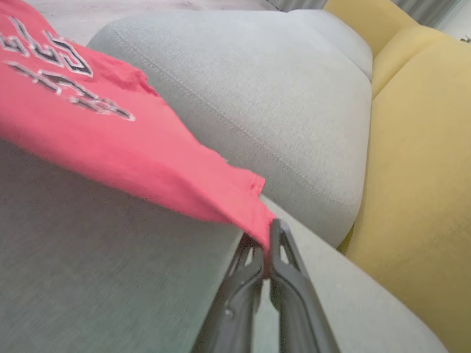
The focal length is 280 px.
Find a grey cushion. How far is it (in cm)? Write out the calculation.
Position in the image: (266, 92)
Edges: (164, 11), (363, 171)
Size in pixels = sqrt((363 - 164)^2 + (171 - 11)^2) = 255 px
True size ≈ 49.9 cm
Depth = focal length * true size / size in pixels = 280 * 49.9 / 255 = 54.8 cm
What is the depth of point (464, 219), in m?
0.36
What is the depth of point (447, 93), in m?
0.62
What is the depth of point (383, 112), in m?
0.95
